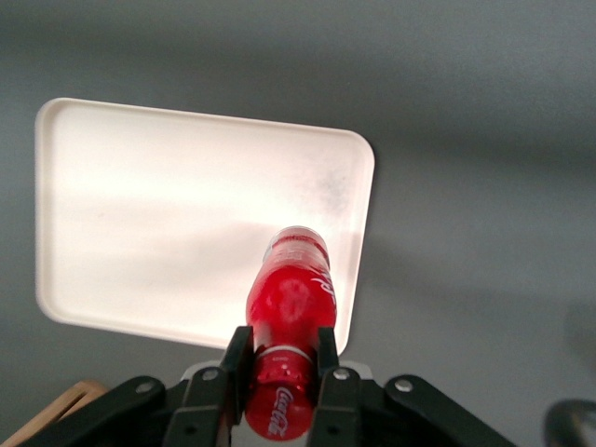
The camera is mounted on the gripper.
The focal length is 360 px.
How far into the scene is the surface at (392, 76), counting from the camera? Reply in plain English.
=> 14.7 inches from the camera.
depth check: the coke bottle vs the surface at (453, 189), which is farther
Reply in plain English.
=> The surface at (453, 189), I'd say.
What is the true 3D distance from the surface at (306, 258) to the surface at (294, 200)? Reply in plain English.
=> The distance is about 7.4 inches.
